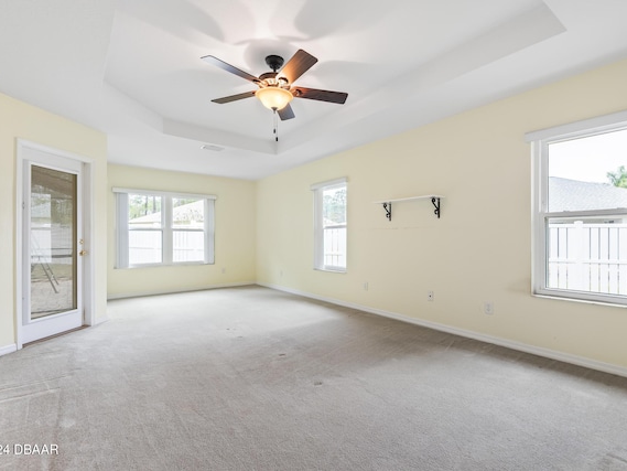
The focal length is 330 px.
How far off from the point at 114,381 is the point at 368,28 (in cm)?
334

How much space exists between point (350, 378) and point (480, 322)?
1721 mm

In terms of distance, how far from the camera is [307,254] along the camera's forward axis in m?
6.02

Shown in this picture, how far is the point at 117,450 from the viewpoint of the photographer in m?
1.72

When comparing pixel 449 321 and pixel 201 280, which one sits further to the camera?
pixel 201 280

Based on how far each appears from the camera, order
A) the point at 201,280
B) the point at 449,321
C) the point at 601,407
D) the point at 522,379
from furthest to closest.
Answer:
1. the point at 201,280
2. the point at 449,321
3. the point at 522,379
4. the point at 601,407

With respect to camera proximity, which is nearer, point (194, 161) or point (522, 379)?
point (522, 379)

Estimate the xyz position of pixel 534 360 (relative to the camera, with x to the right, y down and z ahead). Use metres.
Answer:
(1.96, 1.10, 2.83)

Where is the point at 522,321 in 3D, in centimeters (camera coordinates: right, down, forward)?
(200, 82, 307)

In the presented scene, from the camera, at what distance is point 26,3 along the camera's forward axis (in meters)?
1.91

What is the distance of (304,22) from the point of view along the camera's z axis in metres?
2.42

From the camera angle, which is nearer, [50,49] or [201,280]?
[50,49]

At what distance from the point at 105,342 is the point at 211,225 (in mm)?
3814

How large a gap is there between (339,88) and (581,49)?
2.03 m

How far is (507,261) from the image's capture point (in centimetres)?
318

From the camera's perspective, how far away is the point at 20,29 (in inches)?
84.3

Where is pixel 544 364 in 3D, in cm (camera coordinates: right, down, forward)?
(197, 110, 273)

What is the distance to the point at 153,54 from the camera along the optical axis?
2830mm

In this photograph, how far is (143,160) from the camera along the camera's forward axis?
5.64 m

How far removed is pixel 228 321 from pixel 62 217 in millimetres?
2273

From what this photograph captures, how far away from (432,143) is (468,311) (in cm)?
197

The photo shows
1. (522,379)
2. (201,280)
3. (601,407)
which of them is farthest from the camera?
(201,280)

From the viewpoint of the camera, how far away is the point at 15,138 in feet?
10.7
